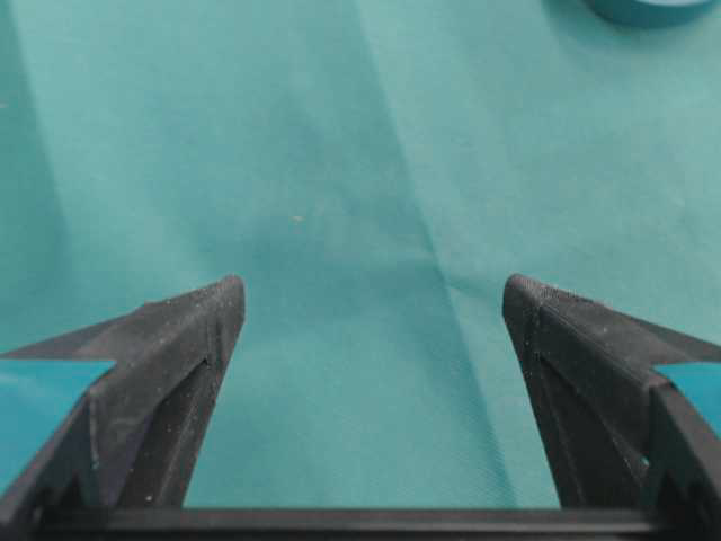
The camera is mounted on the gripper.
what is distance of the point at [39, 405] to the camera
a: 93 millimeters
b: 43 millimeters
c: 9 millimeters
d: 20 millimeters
a

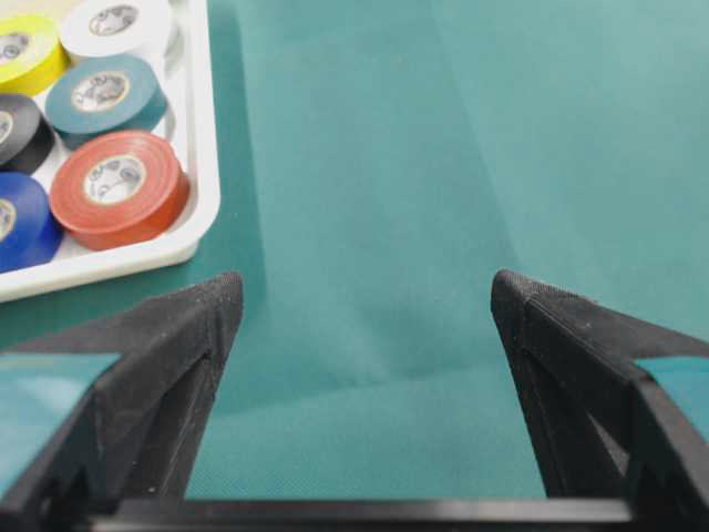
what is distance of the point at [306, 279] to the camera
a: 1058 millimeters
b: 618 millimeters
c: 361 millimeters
c

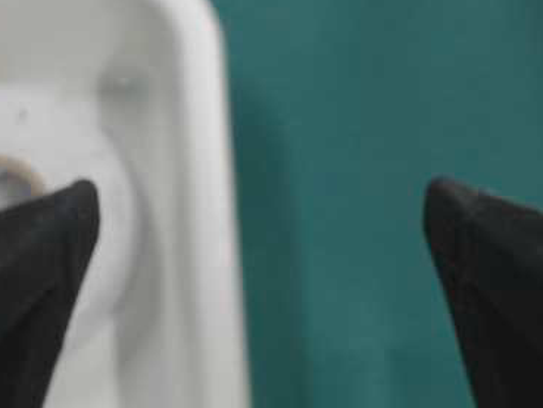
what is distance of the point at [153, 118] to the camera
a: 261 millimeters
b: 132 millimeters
a

